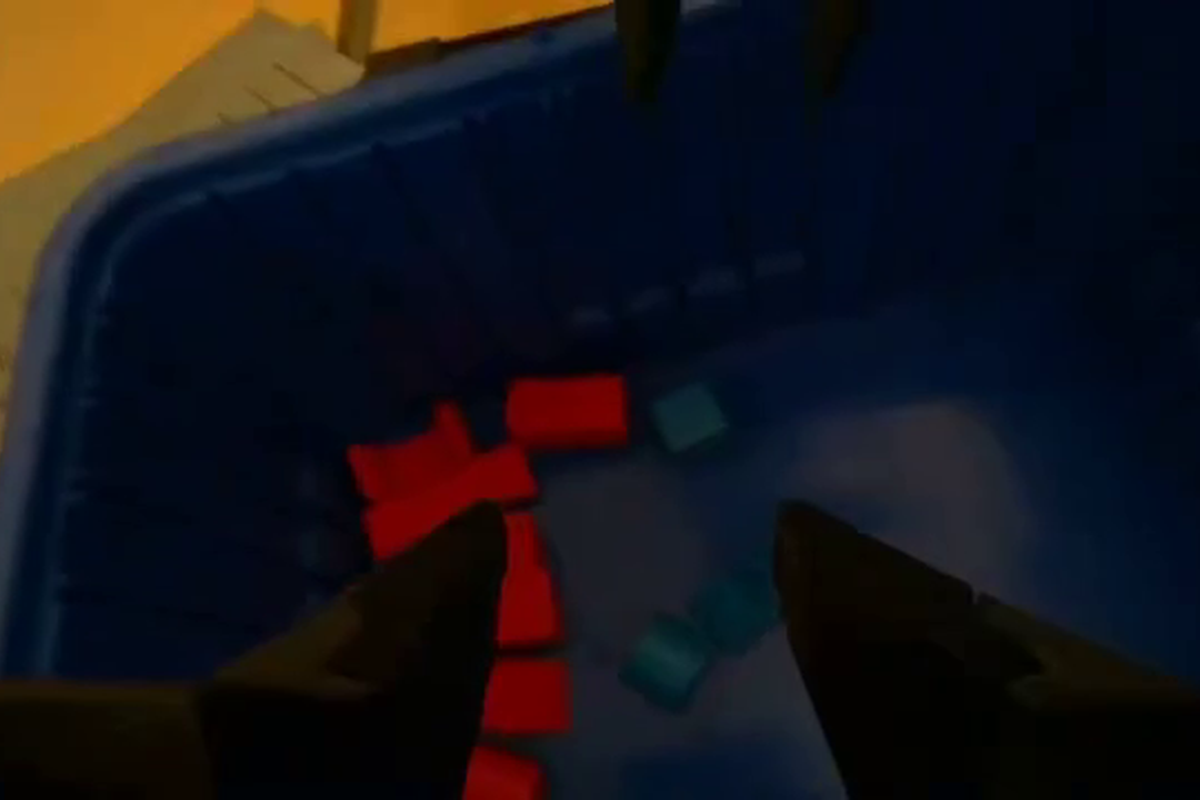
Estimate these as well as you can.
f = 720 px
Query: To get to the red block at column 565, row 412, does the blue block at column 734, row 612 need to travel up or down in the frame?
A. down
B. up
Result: B
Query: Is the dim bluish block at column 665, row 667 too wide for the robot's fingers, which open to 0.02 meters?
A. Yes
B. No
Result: A
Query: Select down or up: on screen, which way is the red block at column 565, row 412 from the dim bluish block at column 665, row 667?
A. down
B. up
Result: B
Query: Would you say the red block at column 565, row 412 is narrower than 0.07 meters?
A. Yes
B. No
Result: A
